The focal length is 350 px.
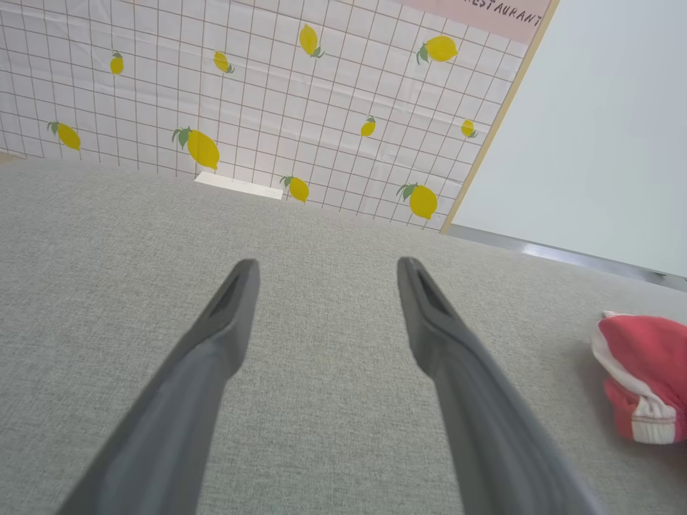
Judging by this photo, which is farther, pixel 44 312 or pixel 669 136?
pixel 669 136

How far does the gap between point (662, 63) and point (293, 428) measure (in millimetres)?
1322

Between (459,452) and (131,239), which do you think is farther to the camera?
(131,239)

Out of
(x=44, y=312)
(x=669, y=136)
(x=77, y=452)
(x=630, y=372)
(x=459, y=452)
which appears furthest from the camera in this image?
(x=669, y=136)

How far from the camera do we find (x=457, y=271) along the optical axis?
0.367 metres

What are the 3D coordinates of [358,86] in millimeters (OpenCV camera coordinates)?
(33, -386, 770)

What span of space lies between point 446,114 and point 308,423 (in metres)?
0.801

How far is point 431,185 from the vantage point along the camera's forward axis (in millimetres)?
916

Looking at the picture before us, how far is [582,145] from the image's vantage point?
1.066 meters

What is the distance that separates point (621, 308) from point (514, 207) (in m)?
0.841

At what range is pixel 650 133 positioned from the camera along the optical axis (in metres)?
1.055

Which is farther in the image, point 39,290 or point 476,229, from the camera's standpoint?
point 476,229

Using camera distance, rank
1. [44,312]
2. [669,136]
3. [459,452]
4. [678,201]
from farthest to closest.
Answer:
[678,201], [669,136], [44,312], [459,452]

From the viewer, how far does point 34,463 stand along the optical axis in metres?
0.137

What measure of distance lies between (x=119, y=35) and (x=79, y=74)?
0.139m

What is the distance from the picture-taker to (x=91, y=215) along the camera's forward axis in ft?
0.918

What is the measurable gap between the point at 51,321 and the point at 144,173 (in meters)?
0.242

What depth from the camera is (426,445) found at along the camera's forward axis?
0.198 metres

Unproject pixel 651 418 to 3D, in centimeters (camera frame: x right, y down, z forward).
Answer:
(18.7, 9.8, 22.1)

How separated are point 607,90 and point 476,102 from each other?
0.470 metres

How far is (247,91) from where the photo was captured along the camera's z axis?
2.489ft

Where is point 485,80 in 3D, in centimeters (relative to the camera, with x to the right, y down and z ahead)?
(31.5, -39.5, 78.0)

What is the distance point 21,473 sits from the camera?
0.436 feet
